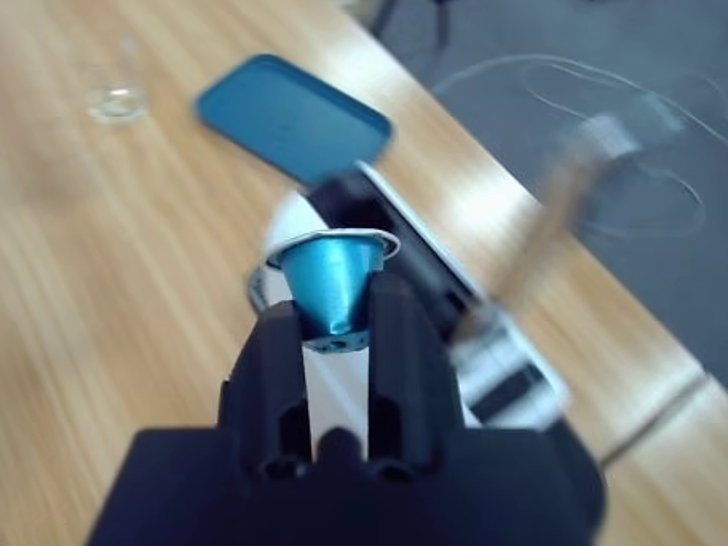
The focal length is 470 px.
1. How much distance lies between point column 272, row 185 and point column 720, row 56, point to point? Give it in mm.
Just about 2991 millimetres.
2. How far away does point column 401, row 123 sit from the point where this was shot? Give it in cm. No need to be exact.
Roughly 69 centimetres.
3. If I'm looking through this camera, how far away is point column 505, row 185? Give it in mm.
Roughly 662 millimetres from the viewpoint.
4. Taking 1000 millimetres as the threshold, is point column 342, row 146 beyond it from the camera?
no
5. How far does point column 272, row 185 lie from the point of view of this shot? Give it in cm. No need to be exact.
Point column 272, row 185 sits about 59 centimetres away.
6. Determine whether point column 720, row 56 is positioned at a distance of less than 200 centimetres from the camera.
no
